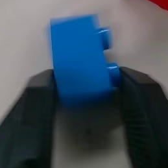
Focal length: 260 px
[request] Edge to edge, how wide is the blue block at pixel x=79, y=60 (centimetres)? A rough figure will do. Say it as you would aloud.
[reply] two centimetres
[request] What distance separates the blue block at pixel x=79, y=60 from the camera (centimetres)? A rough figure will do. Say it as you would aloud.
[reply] nine centimetres
